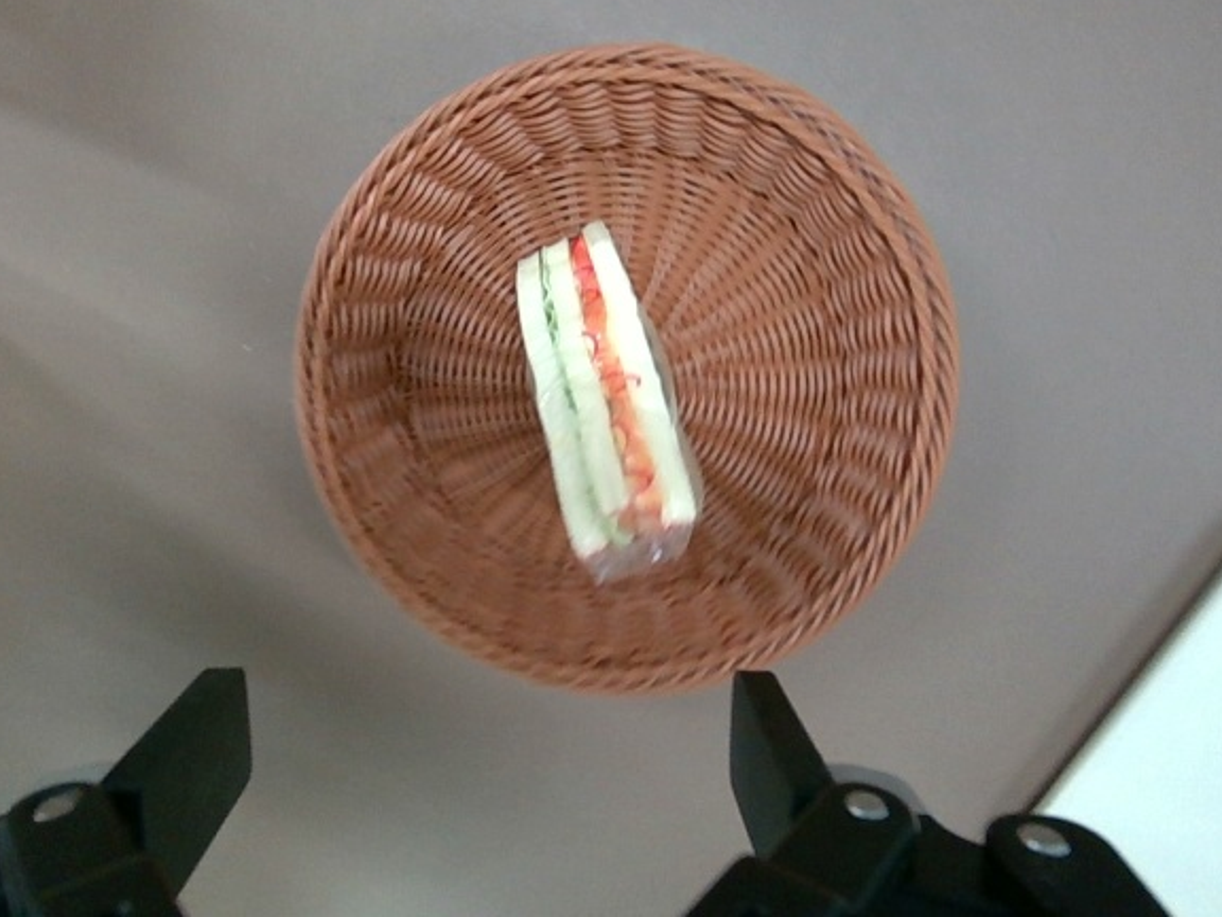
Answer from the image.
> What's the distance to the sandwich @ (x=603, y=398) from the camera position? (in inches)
12.8 inches
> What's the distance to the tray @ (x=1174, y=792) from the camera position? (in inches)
17.4 inches
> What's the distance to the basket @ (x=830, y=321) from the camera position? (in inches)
15.4 inches
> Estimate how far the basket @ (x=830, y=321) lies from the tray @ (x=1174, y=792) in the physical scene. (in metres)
0.325 metres
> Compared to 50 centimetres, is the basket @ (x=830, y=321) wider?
No
